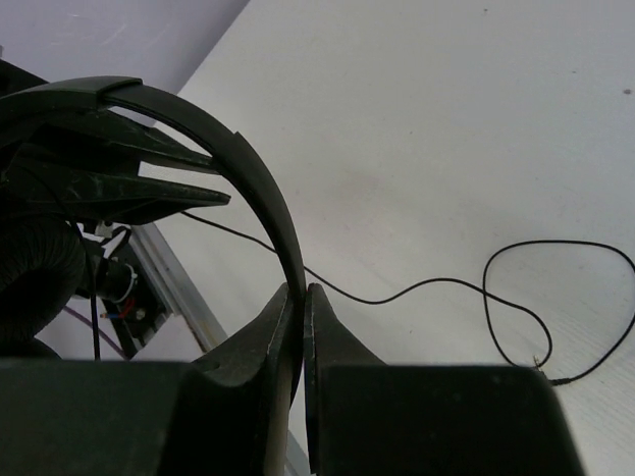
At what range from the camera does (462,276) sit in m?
0.396

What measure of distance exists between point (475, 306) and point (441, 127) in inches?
8.51

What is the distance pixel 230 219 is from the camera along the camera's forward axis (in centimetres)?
60.5

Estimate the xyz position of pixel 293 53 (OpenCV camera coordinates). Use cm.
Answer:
(-4.1, -31.1, 67.7)

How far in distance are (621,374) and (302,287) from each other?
313mm

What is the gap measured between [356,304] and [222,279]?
216 millimetres

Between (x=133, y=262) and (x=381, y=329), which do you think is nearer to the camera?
(x=381, y=329)

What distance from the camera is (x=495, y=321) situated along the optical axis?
365mm

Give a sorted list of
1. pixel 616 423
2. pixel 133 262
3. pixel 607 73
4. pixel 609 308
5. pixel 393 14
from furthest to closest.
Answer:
1. pixel 133 262
2. pixel 393 14
3. pixel 607 73
4. pixel 609 308
5. pixel 616 423

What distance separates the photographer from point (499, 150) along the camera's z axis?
0.423m

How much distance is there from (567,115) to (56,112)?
1.458ft

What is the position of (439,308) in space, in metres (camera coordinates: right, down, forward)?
(0.122, 0.070, 0.396)

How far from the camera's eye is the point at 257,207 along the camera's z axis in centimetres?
11.1

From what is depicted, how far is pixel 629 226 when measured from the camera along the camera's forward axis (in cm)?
33.7

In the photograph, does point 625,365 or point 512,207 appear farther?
point 512,207

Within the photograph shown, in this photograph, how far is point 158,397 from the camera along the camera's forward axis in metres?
0.032

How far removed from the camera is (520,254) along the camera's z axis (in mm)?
375

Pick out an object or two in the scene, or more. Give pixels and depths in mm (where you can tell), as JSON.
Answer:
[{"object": "cord", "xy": [419, 283]}, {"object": "thin headband", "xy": [233, 139], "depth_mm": 115}]
